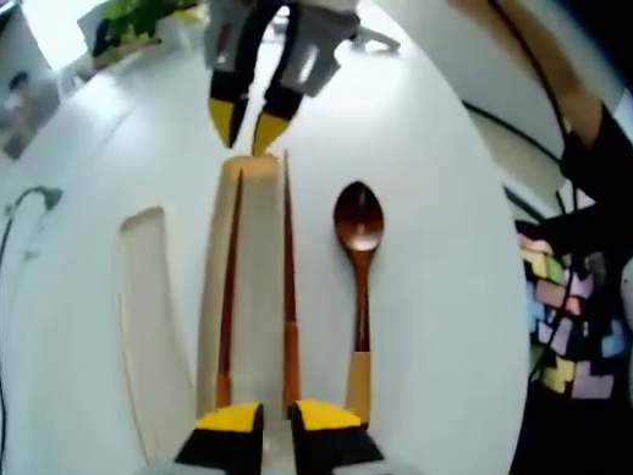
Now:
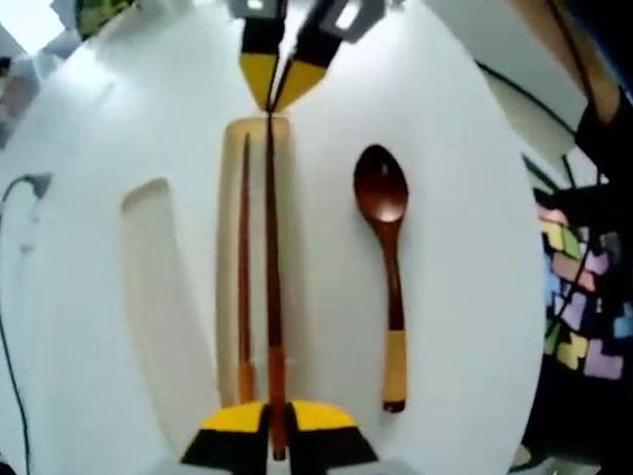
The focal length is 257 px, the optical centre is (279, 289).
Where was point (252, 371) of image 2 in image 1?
[229, 385]
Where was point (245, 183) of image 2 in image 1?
[235, 214]
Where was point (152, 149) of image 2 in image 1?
[155, 177]
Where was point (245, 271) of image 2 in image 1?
[228, 293]
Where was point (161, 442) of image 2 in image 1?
[138, 451]
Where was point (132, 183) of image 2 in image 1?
[135, 207]
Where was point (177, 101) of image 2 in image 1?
[182, 135]
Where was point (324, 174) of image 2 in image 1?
[307, 208]
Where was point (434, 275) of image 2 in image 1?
[409, 302]
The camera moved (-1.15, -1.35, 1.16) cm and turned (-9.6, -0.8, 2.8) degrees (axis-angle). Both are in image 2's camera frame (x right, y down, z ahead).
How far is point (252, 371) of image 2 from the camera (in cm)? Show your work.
In image 1: (229, 385)
Lens distortion: too large to triangulate
Depth ~ 15.3 cm
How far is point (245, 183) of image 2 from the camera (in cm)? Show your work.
In image 1: (235, 214)
Lens distortion: too large to triangulate
Depth ~ 17.4 cm
